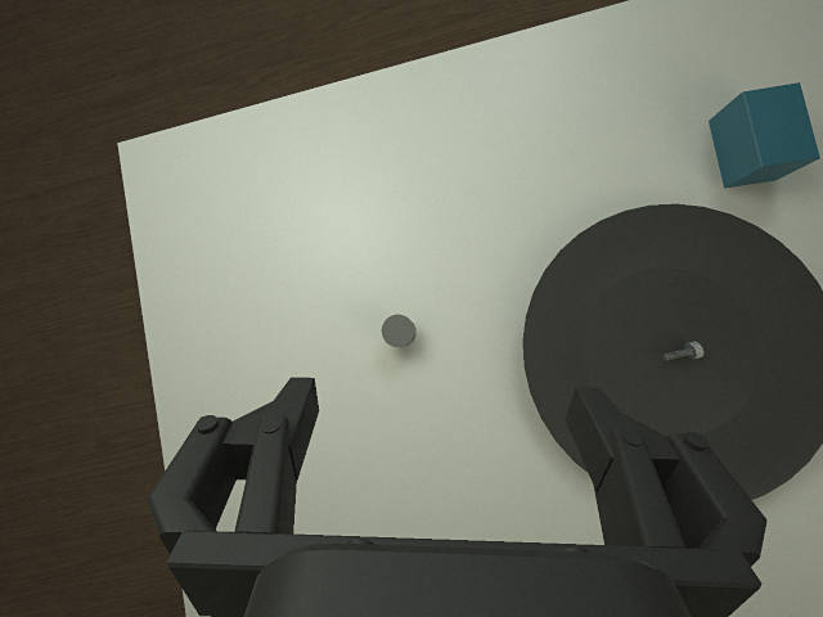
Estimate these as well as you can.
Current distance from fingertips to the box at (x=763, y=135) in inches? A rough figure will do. 15
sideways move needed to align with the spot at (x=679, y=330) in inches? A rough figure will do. right by 9
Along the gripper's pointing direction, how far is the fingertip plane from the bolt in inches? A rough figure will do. 7
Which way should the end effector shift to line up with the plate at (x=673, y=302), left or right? right
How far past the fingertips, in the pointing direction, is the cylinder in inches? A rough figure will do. 8
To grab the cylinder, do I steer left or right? left
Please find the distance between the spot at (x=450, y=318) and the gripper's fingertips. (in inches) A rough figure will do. 10
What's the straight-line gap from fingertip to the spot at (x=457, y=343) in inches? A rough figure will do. 10
